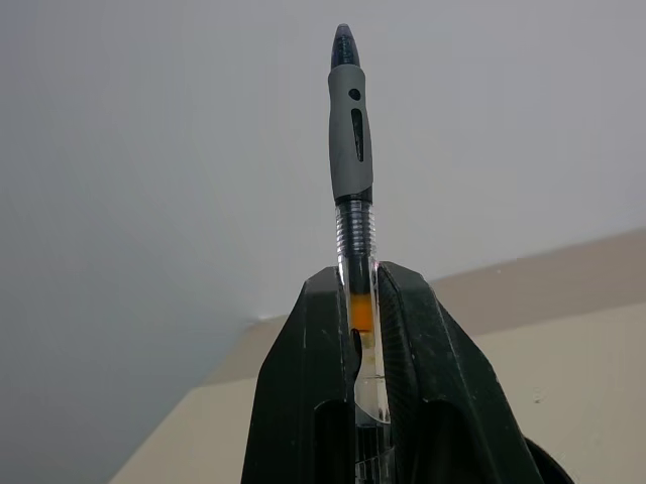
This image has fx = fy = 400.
So how far is the marker near (x=353, y=151) from the spot at (x=370, y=462) in cm? Answer in a sentence.
Answer: They're about 7.5 cm apart.
I'd like to know how much farther the marker near (x=353, y=151) is than the spot at (x=370, y=462) from where the camera is. Answer in cm. Tell me briefly.
Answer: Just about 2.8 cm.
How far is the spot at (x=353, y=468) from the spot at (x=410, y=290) in cm? Answer in a sentence.
Answer: My estimate is 3.3 cm.
I need the actual distance from the spot at (x=551, y=324) to the spot at (x=407, y=322), not the on-screen one. Answer in cm. Tell me briefly.
Answer: About 38.7 cm, straight-line.
